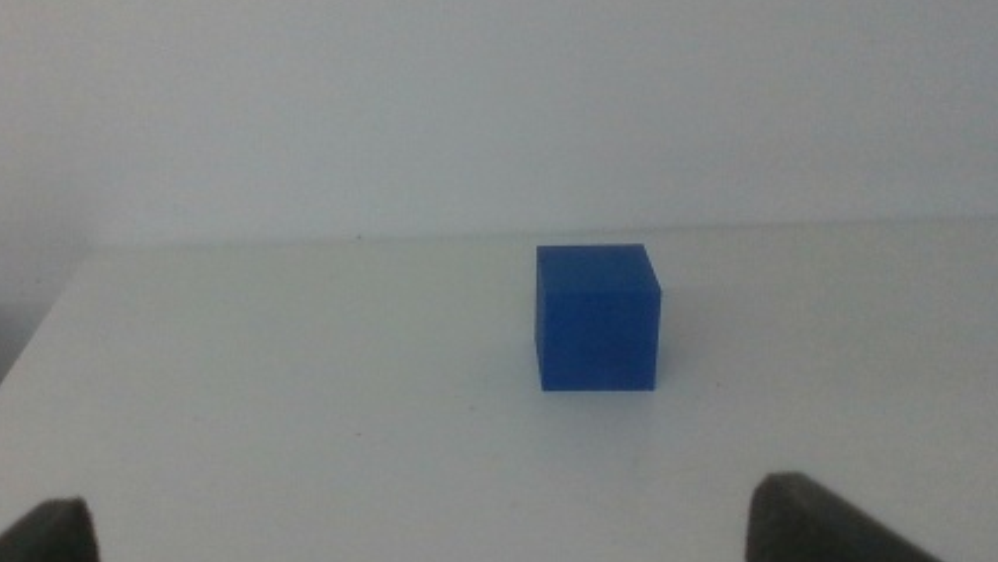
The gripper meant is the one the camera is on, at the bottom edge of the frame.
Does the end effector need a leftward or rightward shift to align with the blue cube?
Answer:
Right
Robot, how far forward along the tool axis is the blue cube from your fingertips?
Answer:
32.6 centimetres
